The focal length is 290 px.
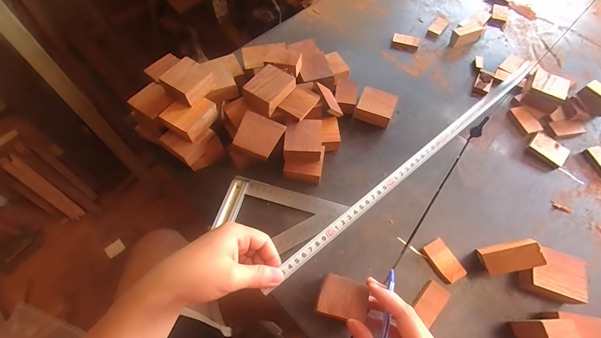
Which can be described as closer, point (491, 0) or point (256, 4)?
point (491, 0)

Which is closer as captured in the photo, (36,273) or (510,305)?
(510,305)

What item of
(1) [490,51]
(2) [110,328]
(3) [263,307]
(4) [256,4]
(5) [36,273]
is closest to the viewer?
(2) [110,328]

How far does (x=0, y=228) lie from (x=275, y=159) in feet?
4.618

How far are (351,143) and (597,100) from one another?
423mm

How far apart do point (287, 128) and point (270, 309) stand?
0.832 m

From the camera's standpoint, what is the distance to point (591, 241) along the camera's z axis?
0.410 meters

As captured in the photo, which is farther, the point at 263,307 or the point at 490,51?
the point at 263,307

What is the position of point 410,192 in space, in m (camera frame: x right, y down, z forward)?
(0.171, 0.037, 0.443)

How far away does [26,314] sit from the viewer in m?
1.088

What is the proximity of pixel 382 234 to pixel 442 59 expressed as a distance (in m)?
0.408

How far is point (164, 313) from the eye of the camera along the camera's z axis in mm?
275

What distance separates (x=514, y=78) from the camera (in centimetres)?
41.4

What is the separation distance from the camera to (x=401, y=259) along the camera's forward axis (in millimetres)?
395

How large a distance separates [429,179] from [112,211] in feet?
4.649

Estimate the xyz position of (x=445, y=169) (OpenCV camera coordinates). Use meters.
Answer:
(0.234, 0.001, 0.461)

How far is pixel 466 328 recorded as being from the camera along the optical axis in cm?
35.6

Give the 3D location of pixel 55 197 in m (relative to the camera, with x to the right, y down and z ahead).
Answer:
(-1.061, 0.126, 1.239)

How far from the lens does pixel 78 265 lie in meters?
1.284

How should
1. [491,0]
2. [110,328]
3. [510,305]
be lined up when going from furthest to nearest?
[491,0] → [510,305] → [110,328]

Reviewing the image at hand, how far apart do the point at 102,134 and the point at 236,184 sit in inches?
43.62

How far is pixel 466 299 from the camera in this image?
373 mm

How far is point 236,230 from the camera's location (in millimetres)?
308
